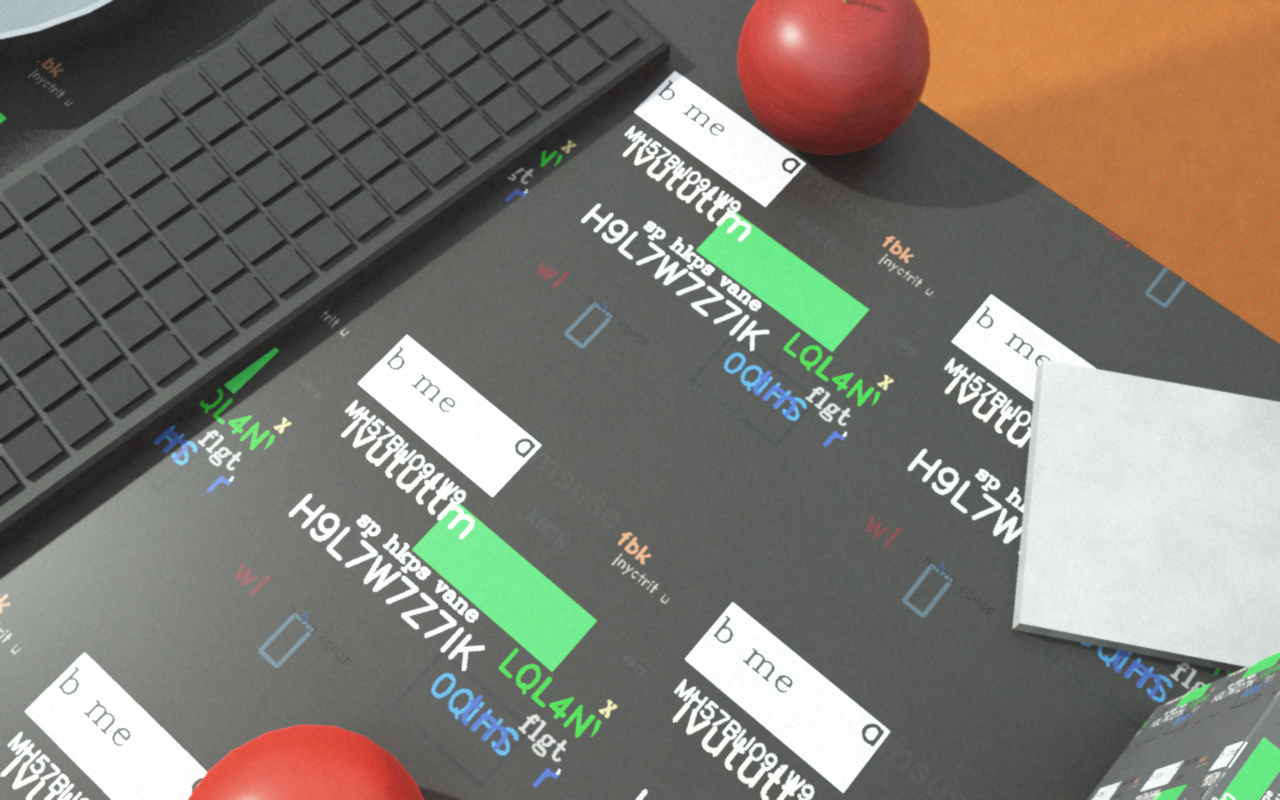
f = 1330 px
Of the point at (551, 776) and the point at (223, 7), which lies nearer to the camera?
the point at (551, 776)
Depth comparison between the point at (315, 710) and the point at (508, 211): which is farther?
the point at (508, 211)
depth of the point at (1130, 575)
roughly 48.7 cm
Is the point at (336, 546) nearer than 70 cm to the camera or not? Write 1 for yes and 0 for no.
1
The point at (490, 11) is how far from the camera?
roughly 57.2 cm
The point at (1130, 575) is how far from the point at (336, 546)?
roughly 29.3 cm
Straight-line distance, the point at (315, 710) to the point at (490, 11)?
roughly 29.8 cm
